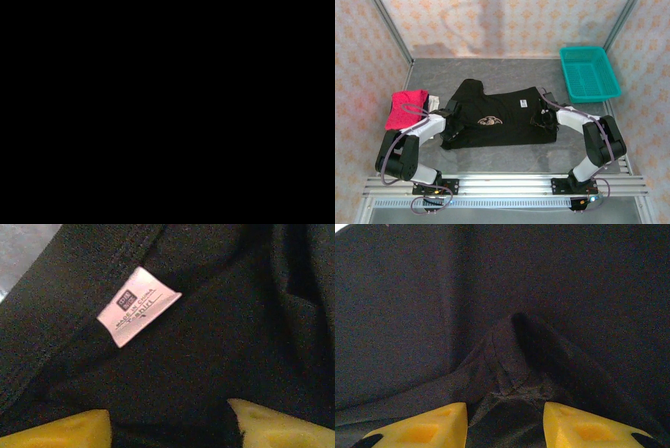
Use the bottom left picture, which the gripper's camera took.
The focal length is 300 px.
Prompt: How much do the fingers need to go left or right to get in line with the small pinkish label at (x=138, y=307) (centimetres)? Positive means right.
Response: -0.8

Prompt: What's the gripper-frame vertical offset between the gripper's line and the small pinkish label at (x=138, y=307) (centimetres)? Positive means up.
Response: 3.3

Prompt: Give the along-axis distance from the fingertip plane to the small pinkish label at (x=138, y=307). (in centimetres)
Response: 0.9

